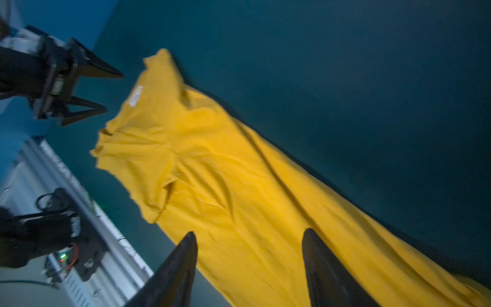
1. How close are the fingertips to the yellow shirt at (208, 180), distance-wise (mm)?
194
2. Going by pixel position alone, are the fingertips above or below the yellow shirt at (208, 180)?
below
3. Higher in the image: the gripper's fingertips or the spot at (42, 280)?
the gripper's fingertips
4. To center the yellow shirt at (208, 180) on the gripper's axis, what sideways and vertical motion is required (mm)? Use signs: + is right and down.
(-57, 87)
